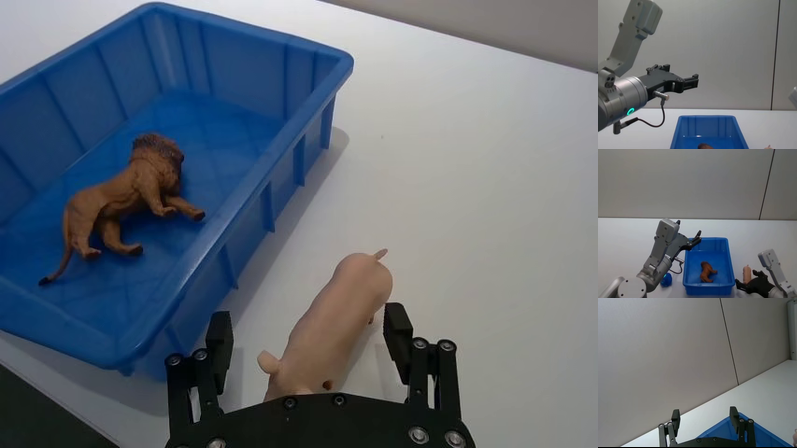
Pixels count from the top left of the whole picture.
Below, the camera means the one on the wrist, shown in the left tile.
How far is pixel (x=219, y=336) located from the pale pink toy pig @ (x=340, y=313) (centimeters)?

That's roughly 5cm.

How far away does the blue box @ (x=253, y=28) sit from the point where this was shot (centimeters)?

28cm from the camera.

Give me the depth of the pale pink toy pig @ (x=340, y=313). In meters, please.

0.16m or so.

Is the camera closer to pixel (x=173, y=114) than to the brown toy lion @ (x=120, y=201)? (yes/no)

no

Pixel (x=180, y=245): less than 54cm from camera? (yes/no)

yes

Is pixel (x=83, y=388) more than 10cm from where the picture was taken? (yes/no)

yes

